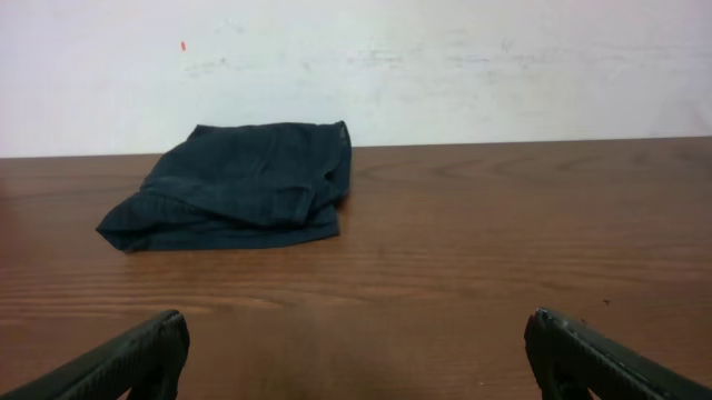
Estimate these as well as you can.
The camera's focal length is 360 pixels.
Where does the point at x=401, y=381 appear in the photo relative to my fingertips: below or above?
Below
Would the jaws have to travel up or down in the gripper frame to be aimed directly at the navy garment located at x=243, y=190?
Down
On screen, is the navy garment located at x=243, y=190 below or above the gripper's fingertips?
Above
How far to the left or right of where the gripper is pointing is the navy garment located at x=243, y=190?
Left 12.2cm
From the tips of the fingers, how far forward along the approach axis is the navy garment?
27.6cm
